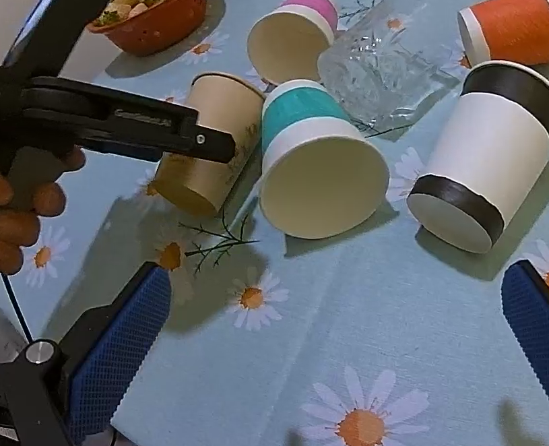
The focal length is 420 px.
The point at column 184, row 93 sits 41.0 cm from the camera.
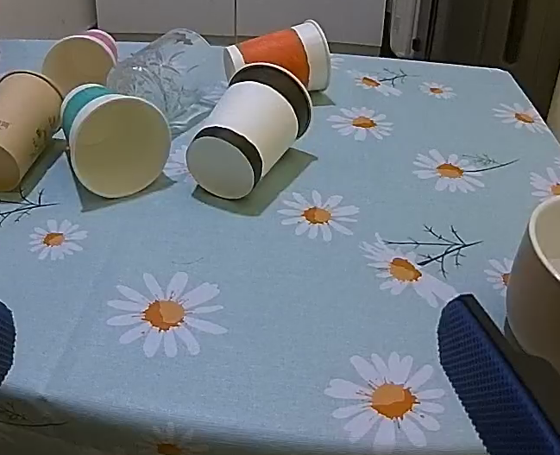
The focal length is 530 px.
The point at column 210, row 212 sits 37.1 cm from the camera.
